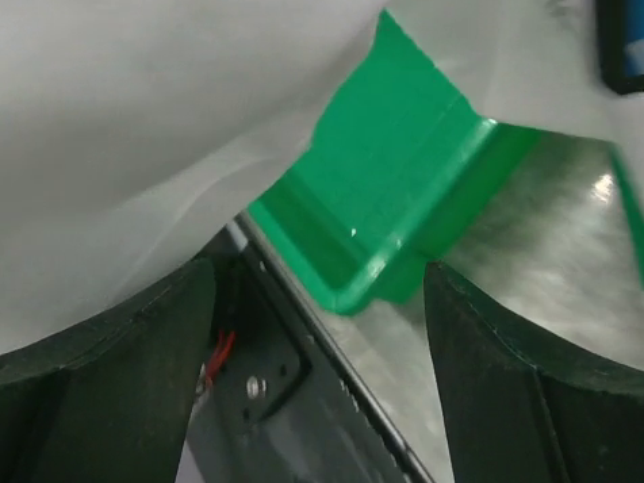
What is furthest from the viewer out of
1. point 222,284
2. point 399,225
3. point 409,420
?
point 222,284

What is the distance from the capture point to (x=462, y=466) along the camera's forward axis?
0.106m

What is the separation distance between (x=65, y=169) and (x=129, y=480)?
5.8 centimetres

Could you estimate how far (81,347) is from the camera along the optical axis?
0.088m

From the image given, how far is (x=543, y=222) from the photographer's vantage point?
270mm

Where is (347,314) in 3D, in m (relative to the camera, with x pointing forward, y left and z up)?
(0.267, -0.012, -0.036)

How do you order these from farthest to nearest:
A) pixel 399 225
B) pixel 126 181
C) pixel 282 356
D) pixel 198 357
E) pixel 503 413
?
pixel 282 356, pixel 399 225, pixel 198 357, pixel 126 181, pixel 503 413

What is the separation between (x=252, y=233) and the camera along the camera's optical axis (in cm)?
40.7

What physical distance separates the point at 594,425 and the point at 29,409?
0.062 meters

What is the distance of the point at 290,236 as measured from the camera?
30.7cm

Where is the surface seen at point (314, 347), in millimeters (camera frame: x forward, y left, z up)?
(340, 5, -66)

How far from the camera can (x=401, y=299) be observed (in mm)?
308

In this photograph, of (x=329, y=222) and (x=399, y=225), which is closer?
(x=399, y=225)

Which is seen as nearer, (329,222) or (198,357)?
(198,357)

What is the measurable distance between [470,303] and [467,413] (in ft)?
0.070

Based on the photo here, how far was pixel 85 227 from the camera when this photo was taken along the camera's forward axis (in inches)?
4.51

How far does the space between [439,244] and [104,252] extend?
199 mm

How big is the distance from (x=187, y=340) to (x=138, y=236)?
0.087ft

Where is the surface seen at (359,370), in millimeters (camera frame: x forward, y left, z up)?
(319, -22, -76)

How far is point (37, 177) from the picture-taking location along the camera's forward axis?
0.100 metres

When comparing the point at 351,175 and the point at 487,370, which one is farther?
the point at 351,175

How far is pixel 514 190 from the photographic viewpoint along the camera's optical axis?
28.4 cm
